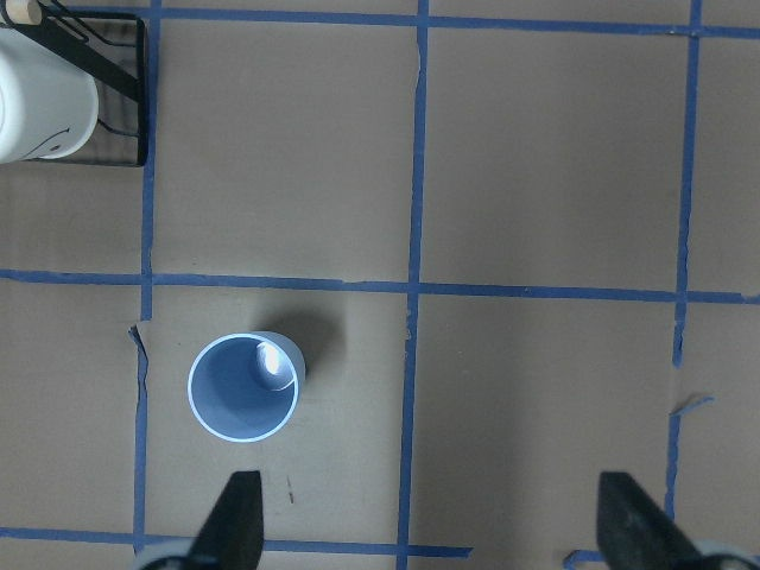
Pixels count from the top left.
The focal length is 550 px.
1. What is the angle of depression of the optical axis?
89 degrees.
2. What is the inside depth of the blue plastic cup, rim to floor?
10.2 cm.
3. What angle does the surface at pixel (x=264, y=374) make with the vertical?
87 degrees.
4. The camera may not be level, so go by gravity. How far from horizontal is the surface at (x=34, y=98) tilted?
86 degrees.
